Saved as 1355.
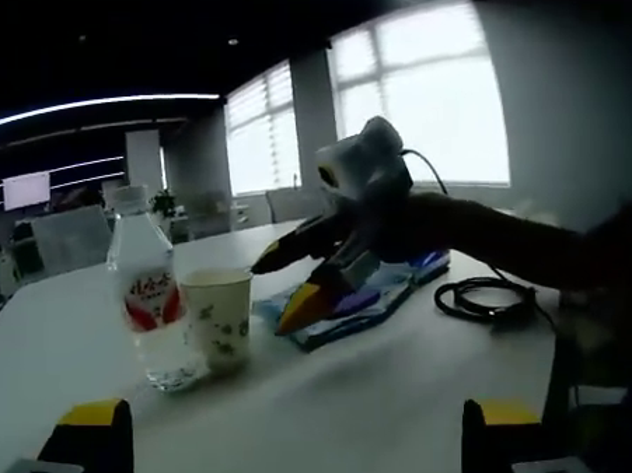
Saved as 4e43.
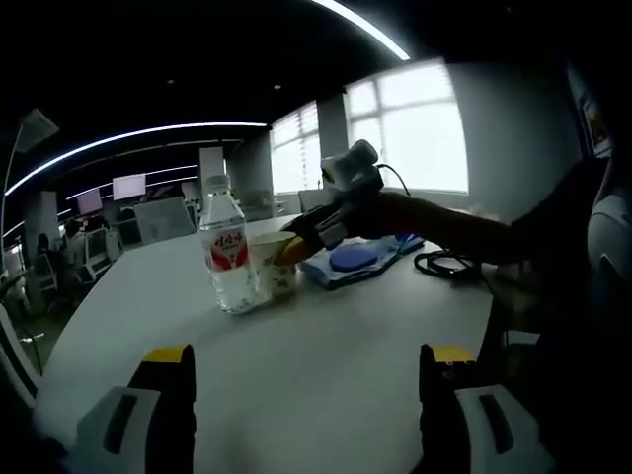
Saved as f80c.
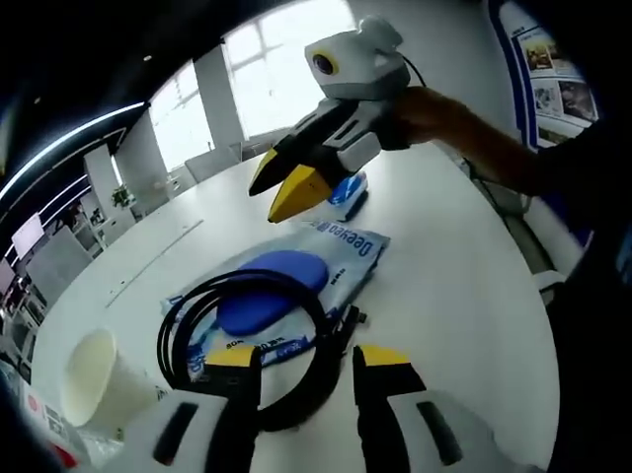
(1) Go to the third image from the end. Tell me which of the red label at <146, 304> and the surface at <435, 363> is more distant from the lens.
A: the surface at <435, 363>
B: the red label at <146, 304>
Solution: A: the surface at <435, 363>
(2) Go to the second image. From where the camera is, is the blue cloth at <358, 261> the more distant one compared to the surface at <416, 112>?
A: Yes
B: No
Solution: B: No
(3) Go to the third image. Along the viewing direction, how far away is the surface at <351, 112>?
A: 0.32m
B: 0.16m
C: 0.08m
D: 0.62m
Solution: B: 0.16m
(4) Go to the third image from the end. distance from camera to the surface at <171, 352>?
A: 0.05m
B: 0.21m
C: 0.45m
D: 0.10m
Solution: B: 0.21m
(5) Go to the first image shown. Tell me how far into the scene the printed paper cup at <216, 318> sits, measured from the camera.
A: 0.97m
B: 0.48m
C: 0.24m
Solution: C: 0.24m
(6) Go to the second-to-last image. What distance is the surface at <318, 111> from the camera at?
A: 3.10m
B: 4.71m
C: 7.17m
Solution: A: 3.10m
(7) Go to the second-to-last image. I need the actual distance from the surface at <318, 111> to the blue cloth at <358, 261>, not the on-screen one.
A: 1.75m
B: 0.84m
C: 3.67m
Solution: C: 3.67m
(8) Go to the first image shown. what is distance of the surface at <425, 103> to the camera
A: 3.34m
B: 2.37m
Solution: B: 2.37m
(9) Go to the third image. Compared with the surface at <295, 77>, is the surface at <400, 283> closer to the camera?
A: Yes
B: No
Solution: A: Yes
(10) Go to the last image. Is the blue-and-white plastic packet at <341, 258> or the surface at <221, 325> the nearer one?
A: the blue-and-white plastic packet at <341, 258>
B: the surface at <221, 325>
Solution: B: the surface at <221, 325>
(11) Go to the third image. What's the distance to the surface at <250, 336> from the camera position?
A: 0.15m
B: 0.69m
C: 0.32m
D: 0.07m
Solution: A: 0.15m
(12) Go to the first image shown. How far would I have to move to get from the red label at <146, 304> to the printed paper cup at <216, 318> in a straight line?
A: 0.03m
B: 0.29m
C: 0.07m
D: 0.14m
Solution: C: 0.07m
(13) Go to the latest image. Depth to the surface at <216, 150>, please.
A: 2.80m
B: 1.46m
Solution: B: 1.46m
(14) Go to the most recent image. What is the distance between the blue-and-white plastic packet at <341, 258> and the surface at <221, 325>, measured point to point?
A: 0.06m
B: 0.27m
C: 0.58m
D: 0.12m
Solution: D: 0.12m
